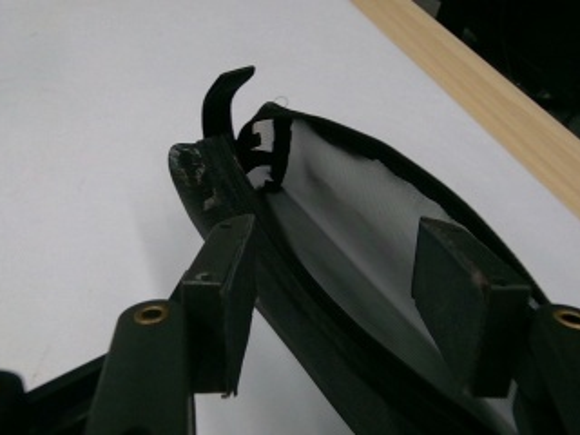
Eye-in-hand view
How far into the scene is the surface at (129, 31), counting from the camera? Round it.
The camera is 0.33 m from the surface at (129, 31).
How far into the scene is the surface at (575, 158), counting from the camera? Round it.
The camera is 0.31 m from the surface at (575, 158).
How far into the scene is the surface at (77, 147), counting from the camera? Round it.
The camera is 0.25 m from the surface at (77, 147).
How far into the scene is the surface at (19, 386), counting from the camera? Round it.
The camera is 0.06 m from the surface at (19, 386).
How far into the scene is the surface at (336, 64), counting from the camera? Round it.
The camera is 0.33 m from the surface at (336, 64).
